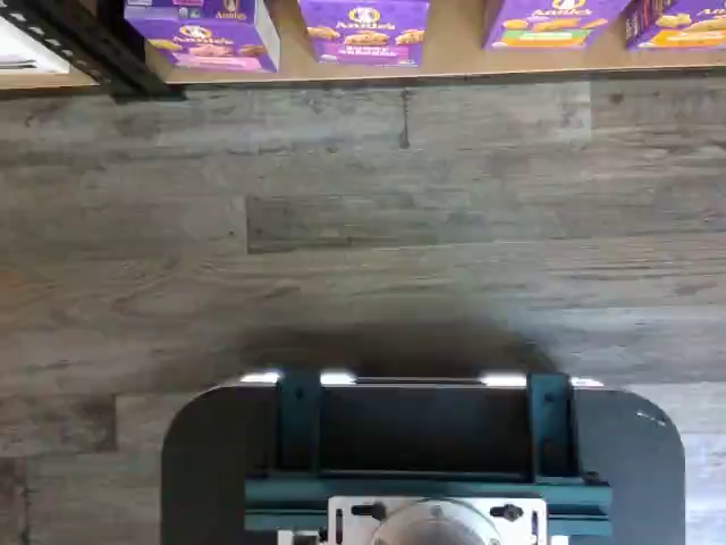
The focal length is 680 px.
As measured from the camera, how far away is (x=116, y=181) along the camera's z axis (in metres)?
1.012

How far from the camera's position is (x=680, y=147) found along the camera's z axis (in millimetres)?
969

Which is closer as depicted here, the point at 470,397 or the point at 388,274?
the point at 470,397

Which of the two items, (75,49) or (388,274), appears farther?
(388,274)

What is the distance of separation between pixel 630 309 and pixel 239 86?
2.120 ft

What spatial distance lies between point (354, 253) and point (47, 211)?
460mm

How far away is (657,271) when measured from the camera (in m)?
0.973

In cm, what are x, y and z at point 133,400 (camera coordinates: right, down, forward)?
(-35.3, 16.9, 101.3)

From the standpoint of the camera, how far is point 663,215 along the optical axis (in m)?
0.971

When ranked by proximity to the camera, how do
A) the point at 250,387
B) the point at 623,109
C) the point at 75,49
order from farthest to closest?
the point at 623,109
the point at 75,49
the point at 250,387

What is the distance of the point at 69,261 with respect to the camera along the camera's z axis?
1.016 metres

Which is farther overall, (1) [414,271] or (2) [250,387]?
(1) [414,271]

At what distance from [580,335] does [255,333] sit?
46.9 centimetres

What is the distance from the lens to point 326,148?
3.262ft

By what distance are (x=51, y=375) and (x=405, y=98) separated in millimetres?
659

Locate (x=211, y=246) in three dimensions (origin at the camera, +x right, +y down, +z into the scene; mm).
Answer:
(-237, -56, 1005)

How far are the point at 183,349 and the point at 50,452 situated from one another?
0.249 meters

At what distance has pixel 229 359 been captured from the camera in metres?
1.006

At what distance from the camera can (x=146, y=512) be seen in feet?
3.312

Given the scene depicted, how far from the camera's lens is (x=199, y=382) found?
1.008m

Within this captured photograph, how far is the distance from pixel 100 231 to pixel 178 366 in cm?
23.0

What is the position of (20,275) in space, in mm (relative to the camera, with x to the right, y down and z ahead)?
(-521, -14, 1020)

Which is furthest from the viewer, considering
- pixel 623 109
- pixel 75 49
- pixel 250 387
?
pixel 623 109
